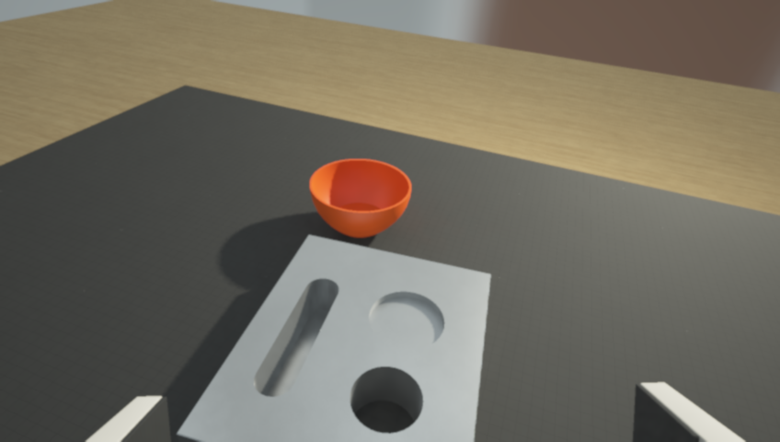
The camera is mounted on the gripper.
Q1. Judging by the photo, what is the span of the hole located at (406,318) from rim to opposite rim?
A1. 53 mm

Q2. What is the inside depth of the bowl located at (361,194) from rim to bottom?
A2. 41 mm

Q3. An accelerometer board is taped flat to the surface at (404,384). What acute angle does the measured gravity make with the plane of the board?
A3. 0 deg

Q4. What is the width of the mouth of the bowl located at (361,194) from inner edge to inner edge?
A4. 92 mm

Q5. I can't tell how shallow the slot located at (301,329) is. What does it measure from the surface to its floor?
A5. 35 mm

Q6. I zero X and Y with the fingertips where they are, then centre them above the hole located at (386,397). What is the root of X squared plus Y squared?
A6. 98 mm

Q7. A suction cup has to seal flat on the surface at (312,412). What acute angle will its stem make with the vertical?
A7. 0 deg

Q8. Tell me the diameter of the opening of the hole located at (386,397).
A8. 43 mm

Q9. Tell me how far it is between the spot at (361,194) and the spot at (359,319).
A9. 192 mm

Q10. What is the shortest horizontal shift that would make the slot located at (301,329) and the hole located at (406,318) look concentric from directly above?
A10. 72 mm

